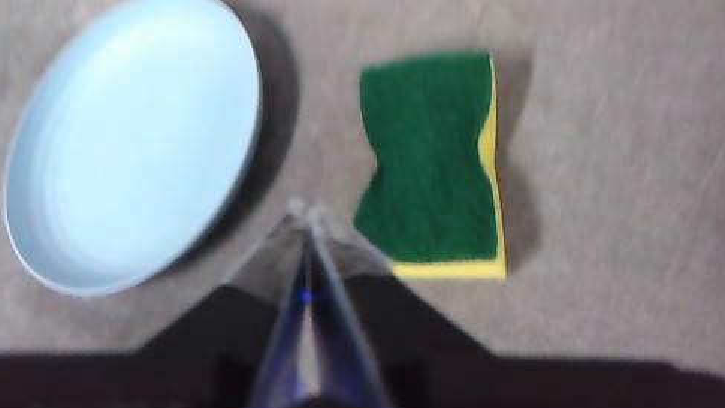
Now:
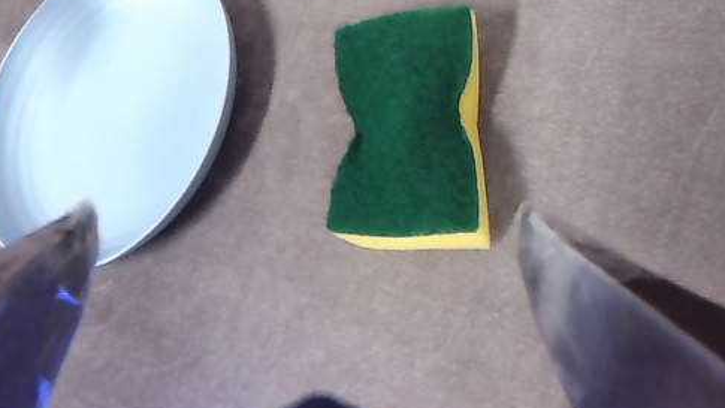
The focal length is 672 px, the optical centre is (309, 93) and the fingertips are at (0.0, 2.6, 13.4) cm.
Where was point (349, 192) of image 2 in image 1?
[371, 221]
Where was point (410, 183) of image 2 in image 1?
[432, 214]
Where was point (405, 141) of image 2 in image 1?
[427, 175]
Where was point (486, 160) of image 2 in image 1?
[503, 196]
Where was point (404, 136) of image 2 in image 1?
[427, 170]
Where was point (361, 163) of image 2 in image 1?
[383, 195]
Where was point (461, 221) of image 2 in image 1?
[480, 252]
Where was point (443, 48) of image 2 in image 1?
[464, 90]
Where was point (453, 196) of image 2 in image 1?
[473, 228]
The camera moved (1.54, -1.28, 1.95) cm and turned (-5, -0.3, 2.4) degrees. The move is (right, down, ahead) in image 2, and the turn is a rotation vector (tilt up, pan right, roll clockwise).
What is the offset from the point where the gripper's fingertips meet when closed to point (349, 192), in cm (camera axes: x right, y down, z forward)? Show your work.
Match in image 1: (371, 221)
Lens distortion: small
Corrected for the turn = (371, 221) rotated by (5, 0.3, -2.4) degrees = (378, 158)
Parallax in y = 158 - 192 = -34 px
Pixels from centre = 158 - 93 = 65 px
Depth = (focal length × move down - pixels from centre × move ahead) / parallax = (672 × (-1.28) - 65 × 1.95) / (-34) = (-860.16 - 126.75) / (-34) = -986.91 / (-34) = 29.0 cm
Right of the camera = (x - centre x) × depth / focal length = (349 - 309) × 29.0 / 672 = 1.7 cm
Down from the camera = (y - centre y) × depth / focal length = (192 - 93) × 29.0 / 672 = 4.3 cm
From the fingertips = (right, down, depth) - fingertips = (1.7, 4.3, 29.0) - (0.0, 2.6, 13.4) = (1.7, 1.7, 15.6) cm
Would closing now pinch that exact spot? no
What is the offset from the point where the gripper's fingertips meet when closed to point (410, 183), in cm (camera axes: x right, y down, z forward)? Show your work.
Match in image 1: (432, 214)
Lens distortion: small
Corrected for the turn = (432, 214) rotated by (5, 0.3, -2.4) degrees = (438, 149)
Parallax in y = 149 - 183 = -34 px
Pixels from centre = 149 - 93 = 56 px
Depth = (focal length × move down - pixels from centre × move ahead) / parallax = (672 × (-1.28) - 56 × 1.95) / (-34) = (-860.16 - 109.2) / (-34) = -969.36 / (-34) = 28.5 cm
Right of the camera = (x - centre x) × depth / focal length = (410 - 309) × 28.5 / 672 = 4.3 cm
Down from the camera = (y - centre y) × depth / focal length = (183 - 93) × 28.5 / 672 = 3.8 cm
From the fingertips = (right, down, depth) - fingertips = (4.3, 3.8, 28.5) - (0.0, 2.6, 13.4) = (4.3, 1.2, 15.1) cm
Would closing now pinch that exact spot? no
